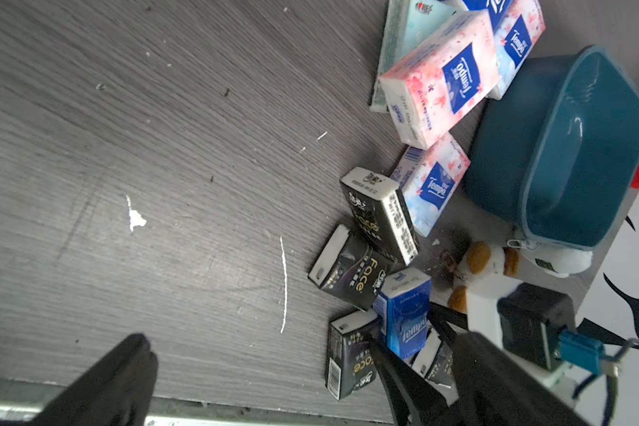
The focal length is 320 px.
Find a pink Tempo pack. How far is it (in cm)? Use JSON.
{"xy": [447, 74], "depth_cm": 19.2}
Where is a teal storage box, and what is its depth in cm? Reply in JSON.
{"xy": [562, 136], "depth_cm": 39.1}
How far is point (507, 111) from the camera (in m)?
0.280
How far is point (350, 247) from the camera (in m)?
0.239
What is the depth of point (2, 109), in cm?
14.2
